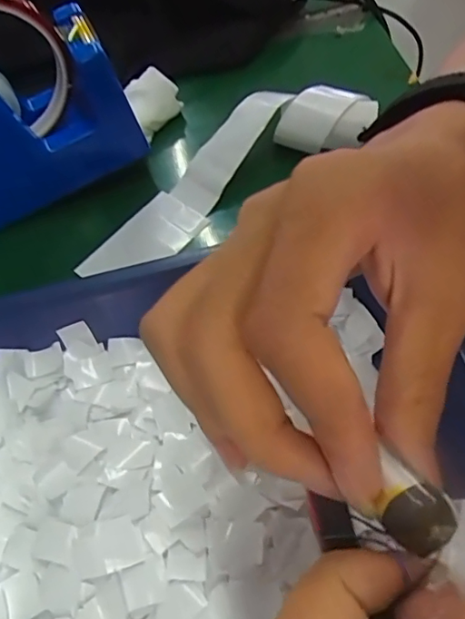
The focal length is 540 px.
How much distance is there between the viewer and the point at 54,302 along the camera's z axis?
0.26 m

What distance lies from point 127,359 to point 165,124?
0.18 meters

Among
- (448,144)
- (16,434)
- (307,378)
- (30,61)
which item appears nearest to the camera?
(307,378)

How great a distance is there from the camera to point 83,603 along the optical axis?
0.20 metres

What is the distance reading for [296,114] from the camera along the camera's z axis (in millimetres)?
323

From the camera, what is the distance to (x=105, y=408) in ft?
0.82

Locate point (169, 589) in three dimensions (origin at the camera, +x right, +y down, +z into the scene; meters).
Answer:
(-0.024, 0.105, 0.197)

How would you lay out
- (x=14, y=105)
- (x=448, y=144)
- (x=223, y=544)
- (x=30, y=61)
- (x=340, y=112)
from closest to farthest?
(x=448, y=144) < (x=223, y=544) < (x=14, y=105) < (x=340, y=112) < (x=30, y=61)

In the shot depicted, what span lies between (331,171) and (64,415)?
17.7cm

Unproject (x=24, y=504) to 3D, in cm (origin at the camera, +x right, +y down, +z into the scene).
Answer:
(-9.0, 8.4, 22.5)

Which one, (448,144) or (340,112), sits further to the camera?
(340,112)

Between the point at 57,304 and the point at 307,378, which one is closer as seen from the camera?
the point at 307,378

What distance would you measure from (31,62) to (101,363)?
247 mm

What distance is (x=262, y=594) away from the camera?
0.20m

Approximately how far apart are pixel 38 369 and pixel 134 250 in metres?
0.09

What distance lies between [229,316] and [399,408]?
53 millimetres

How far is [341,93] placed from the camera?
33.2 cm

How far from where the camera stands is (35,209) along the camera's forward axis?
32.3cm

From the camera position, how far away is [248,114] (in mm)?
330

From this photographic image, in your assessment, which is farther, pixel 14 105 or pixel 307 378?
pixel 14 105

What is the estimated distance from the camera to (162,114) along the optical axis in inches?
14.17

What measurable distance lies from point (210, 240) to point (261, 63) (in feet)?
0.56

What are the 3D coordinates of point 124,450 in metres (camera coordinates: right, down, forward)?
(-0.049, 0.064, 0.238)
